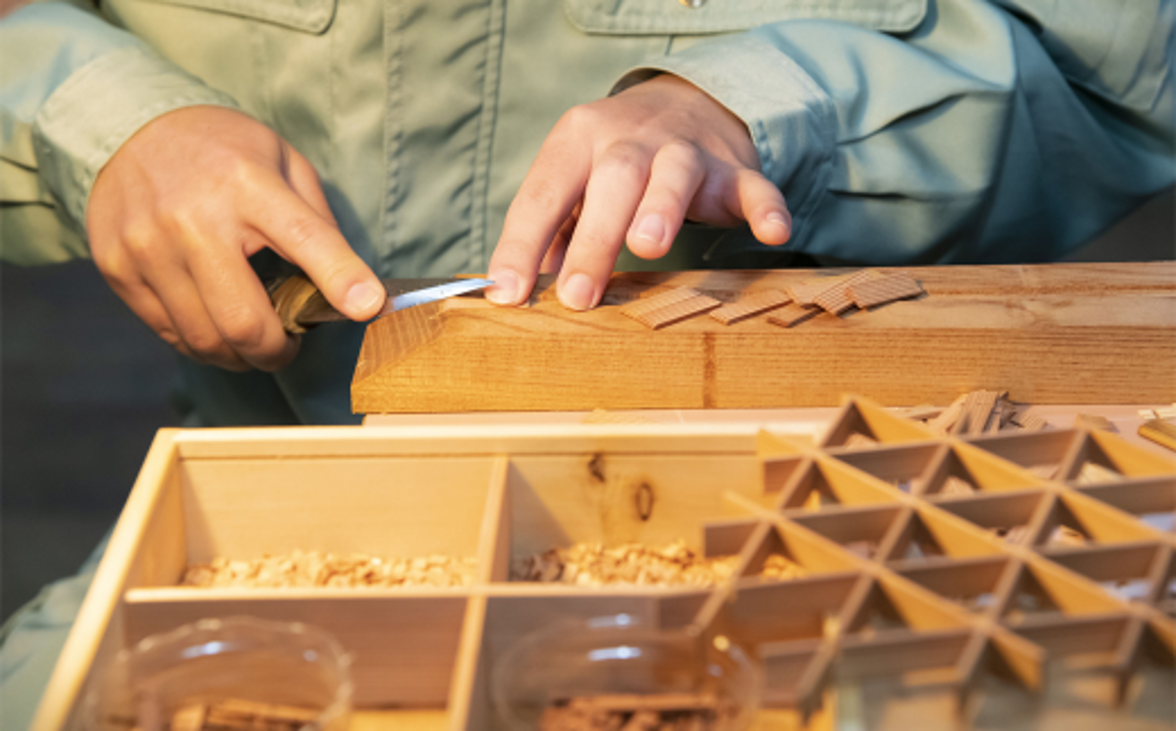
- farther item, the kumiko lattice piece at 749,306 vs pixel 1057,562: the kumiko lattice piece at 749,306
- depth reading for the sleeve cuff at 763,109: 66.3 centimetres
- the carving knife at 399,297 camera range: 60.6 centimetres
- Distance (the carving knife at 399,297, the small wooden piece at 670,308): 13.5 centimetres
